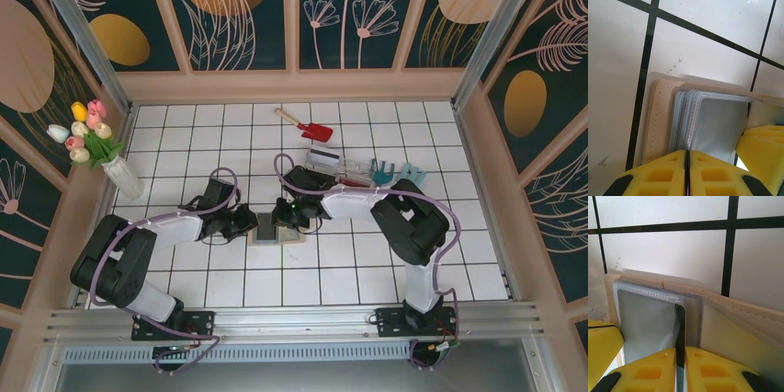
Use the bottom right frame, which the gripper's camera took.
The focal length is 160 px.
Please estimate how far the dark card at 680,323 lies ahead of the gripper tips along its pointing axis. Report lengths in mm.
About 8 millimetres

